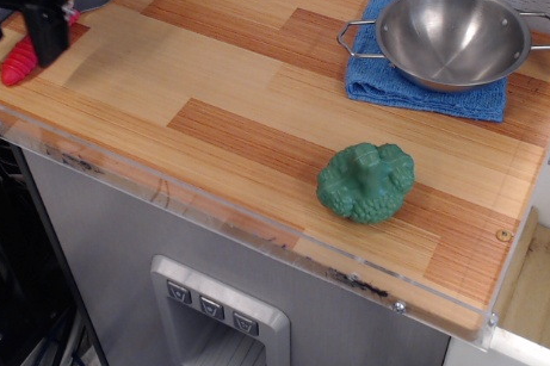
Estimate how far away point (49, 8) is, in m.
0.461
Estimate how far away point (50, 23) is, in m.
0.466
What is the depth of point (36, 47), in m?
0.475
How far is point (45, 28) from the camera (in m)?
0.462
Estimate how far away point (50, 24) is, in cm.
46.6
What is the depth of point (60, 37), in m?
0.492
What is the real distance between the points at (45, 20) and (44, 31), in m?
0.007
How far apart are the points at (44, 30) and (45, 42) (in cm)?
1.0
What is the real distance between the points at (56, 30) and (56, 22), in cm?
1.7
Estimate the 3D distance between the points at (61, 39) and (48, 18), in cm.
3.3
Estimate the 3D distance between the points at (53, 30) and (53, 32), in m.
0.002
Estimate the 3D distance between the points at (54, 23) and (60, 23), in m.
0.018
